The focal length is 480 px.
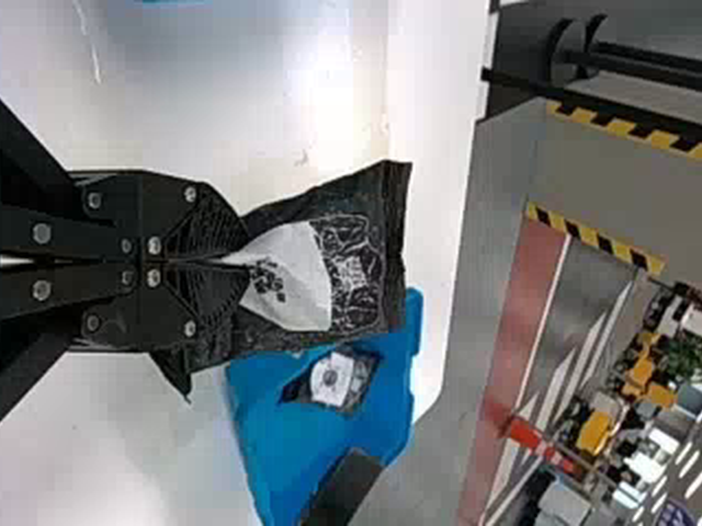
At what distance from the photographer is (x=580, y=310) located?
4774 millimetres

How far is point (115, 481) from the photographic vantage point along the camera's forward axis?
44.1 cm

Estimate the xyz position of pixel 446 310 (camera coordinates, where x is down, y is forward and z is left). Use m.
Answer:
(0.076, 0.758, -0.155)

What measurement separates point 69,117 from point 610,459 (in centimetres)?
951.3

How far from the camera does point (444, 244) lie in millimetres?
661

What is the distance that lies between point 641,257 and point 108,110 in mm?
2554

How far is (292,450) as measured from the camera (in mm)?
606

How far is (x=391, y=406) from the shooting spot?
0.652 m

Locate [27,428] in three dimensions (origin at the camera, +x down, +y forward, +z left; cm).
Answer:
(12.0, 36.5, 23.2)

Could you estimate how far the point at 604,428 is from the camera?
23.768 ft

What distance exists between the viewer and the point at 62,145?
299 mm

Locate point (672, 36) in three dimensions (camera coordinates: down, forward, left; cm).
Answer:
(-165.8, 320.6, -233.6)

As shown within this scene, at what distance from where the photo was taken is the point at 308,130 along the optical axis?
1.358ft

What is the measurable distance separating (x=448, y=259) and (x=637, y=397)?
9273 millimetres

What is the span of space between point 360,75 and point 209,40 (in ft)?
0.475

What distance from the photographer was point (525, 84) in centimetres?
158.2

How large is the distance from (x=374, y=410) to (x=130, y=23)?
1.762ft

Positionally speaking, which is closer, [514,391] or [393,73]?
[393,73]

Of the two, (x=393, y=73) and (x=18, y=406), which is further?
(x=393, y=73)

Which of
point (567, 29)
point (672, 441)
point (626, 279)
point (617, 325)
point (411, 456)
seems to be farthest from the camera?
point (672, 441)

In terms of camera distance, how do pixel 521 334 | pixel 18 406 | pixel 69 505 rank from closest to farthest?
1. pixel 18 406
2. pixel 69 505
3. pixel 521 334

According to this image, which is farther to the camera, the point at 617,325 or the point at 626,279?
the point at 617,325

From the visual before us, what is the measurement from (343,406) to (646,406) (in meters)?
9.581
